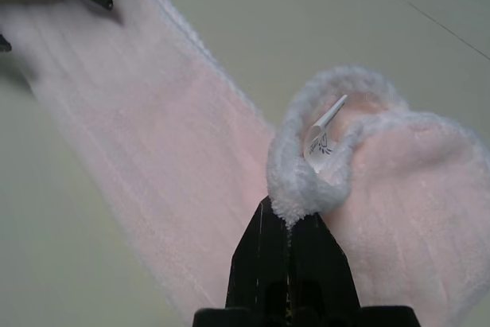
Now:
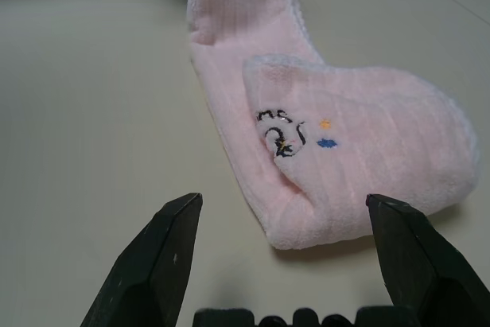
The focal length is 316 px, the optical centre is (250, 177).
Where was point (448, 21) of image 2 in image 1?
[354, 4]
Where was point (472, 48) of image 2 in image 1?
[387, 37]
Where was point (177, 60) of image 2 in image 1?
[41, 169]
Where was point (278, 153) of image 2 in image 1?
moved
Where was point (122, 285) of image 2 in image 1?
on the gripper
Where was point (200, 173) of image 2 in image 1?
out of view
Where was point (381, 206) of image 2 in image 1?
on the gripper
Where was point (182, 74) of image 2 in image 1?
[57, 196]
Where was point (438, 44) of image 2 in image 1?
[356, 40]
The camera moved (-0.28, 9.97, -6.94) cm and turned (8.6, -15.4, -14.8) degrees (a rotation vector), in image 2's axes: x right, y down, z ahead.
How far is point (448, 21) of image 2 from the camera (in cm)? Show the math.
In image 1: (354, 4)
Lens distortion: small
Corrected for the turn = (354, 4) rotated by (-8.6, 15.4, 14.8) degrees = (489, 86)
Parallax in y = 86 - 21 = 65 px
Pixels from centre = 86 - 177 = -91 px
Depth = (focal length × move down - pixels from centre × move ahead) / parallax = (316 × 9.97 - (-91) × (-6.94)) / 65 = (3150.52 - 631.54) / 65 = 2518.98 / 65 = 38.8 cm
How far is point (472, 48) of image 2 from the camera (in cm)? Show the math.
In image 1: (387, 37)
Lens distortion: small
Corrected for the turn = (387, 37) rotated by (-8.6, 15.4, 14.8) degrees = (525, 126)
Parallax in y = 126 - 48 = 78 px
Pixels from centre = 126 - 177 = -51 px
Depth = (focal length × move down - pixels from centre × move ahead) / parallax = (316 × 9.97 - (-51) × (-6.94)) / 78 = (3150.52 - 353.94) / 78 = 2796.58 / 78 = 35.9 cm
